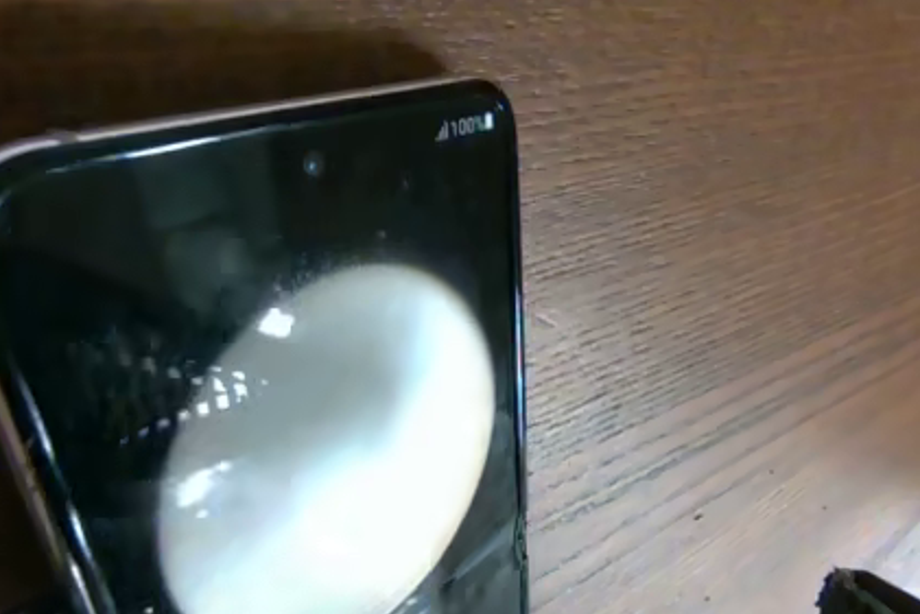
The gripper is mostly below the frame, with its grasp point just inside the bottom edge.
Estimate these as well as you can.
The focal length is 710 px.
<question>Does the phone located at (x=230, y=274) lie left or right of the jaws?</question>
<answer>left</answer>
